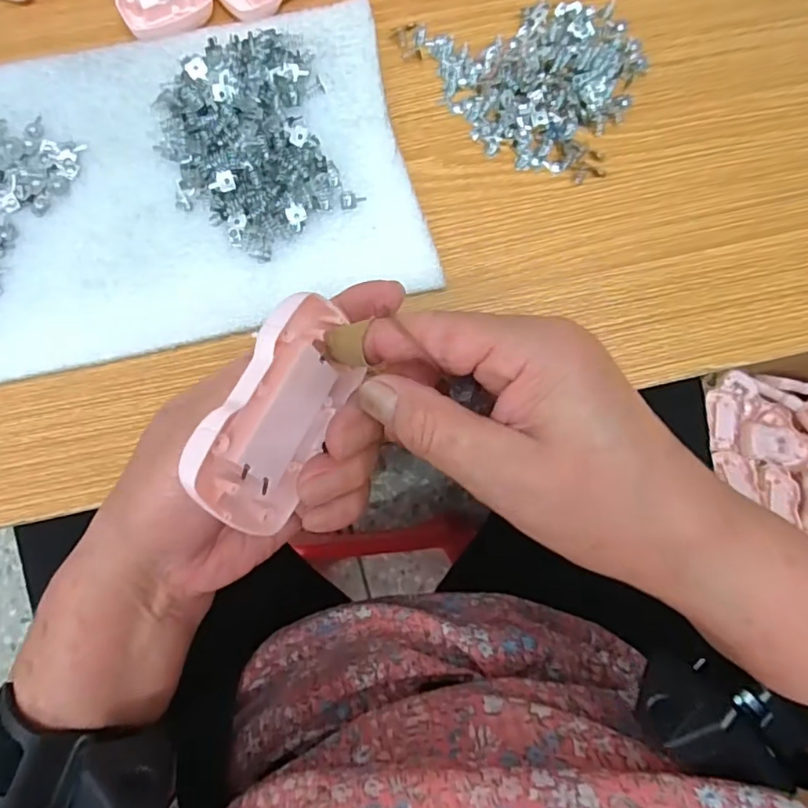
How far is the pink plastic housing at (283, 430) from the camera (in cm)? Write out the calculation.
Opposite edges: (343, 313), (213, 517)
Actual span ≈ 9.4 cm
Span in pixels = sqrt((343 - 213)^2 + (517 - 313)^2) = 242 px
Focal length ≈ 560 px
Depth = focal length * actual span / span in pixels = 560 * 9.4 / 242 = 21.8 cm
